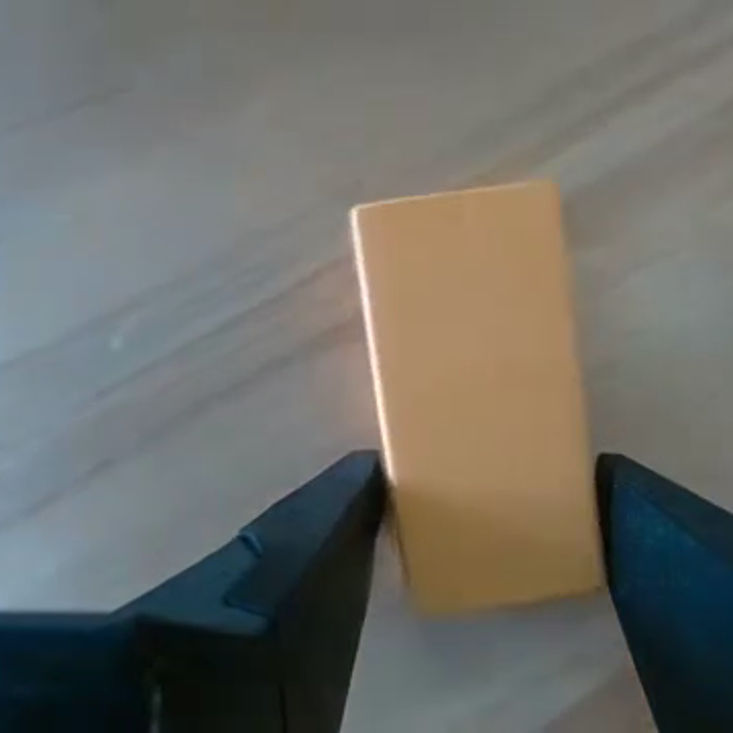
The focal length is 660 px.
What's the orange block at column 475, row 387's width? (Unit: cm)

approx. 3.0 centimetres

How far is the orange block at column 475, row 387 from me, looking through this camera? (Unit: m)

approx. 0.095 metres

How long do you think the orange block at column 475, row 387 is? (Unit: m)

approx. 0.060 metres

